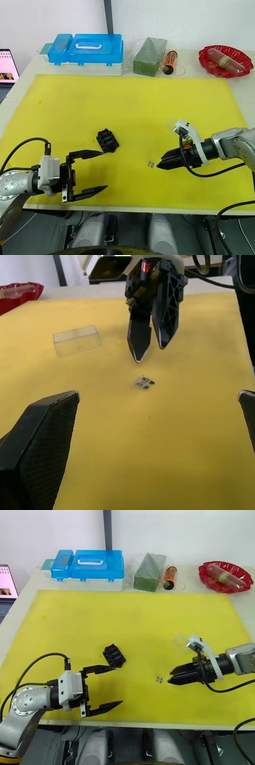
Operator: How far is the point at (226, 323) from me, looking through this camera?
Robot: Approximately 14.2 inches.
Operator: How far is the point at (110, 346) from me, looking through this camera?
Robot: Approximately 13.5 inches.
Operator: How far is the point at (175, 418) from me, looking through this camera?
Robot: Approximately 7.9 inches.
